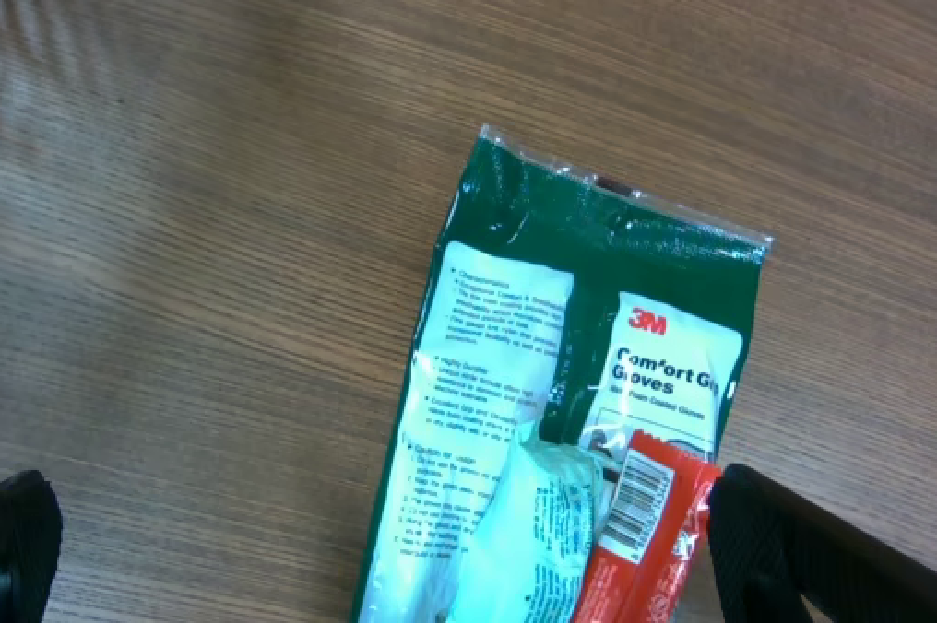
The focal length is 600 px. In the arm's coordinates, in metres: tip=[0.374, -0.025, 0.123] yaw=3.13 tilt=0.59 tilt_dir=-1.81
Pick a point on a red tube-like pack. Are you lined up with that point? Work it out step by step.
Red tube-like pack: at (657, 524)
Where the gripper would land: (343, 422)
Gap right in the picture: about 0.095 m
Gap up in the picture: about -0.028 m
Picture right, in the arm's axes = (cos(yaw), sin(yaw)) = (cos(3.13), sin(3.13)) = (-1.000, 0.012)
Picture up, in the arm's axes = (-sin(yaw), cos(yaw)) = (-0.012, -1.000)
Move = gap right * picture right + gap up * picture up = 0.095 * (-1.000, 0.012) + (-0.028) * (-0.012, -1.000) = (-0.095, 0.029) m
Target = tip + move = (0.374, -0.025) + (-0.095, 0.029) = (0.279, 0.004) m
Length of the move = sqrt((-0.095)^2 + 0.029^2) = 0.099 m
Lined up (within 0.02 m)? 0.099 >= 0.02, so no
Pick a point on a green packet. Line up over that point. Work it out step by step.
Green packet: at (587, 321)
Where the gripper would land: (343, 422)
Gap right in the picture: about 0.091 m
Gap up in the picture: about 0.039 m
Picture right, in the arm's axes = (cos(yaw), sin(yaw)) = (cos(3.13), sin(3.13)) = (-1.000, 0.012)
Picture up, in the arm's axes = (-sin(yaw), cos(yaw)) = (-0.012, -1.000)
Move = gap right * picture right + gap up * picture up = 0.091 * (-1.000, 0.012) + 0.039 * (-0.012, -1.000) = (-0.091, -0.038) m
Target = tip + move = (0.374, -0.025) + (-0.091, -0.038) = (0.283, -0.063) m
Length of the move = sqrt((-0.091)^2 + (-0.038)^2) = 0.099 m
Lined up to begin with (within 0.02 m)? 0.099 >= 0.02, so no
